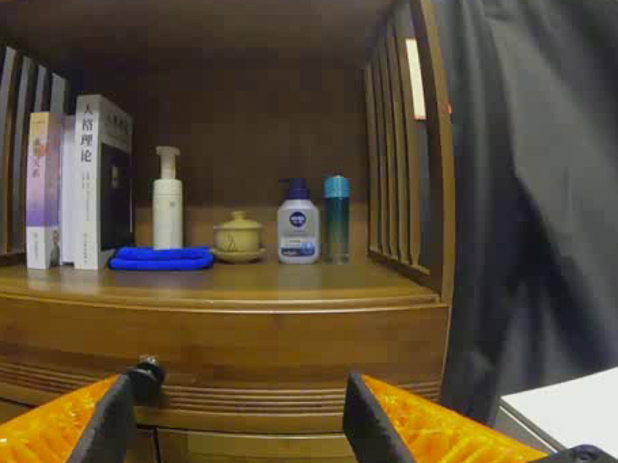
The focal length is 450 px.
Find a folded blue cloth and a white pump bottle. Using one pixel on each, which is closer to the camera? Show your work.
Folded blue cloth: at (162, 260), depth: about 59.5 cm
White pump bottle: at (169, 202), depth: about 65.7 cm
Compare the depths: 59.5 < 65.7
Answer: folded blue cloth
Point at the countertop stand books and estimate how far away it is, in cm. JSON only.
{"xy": [79, 186], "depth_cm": 58.3}
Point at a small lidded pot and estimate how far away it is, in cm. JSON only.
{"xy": [238, 238], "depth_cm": 66.0}
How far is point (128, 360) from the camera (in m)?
0.395
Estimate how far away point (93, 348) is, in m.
0.398
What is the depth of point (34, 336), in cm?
40.3
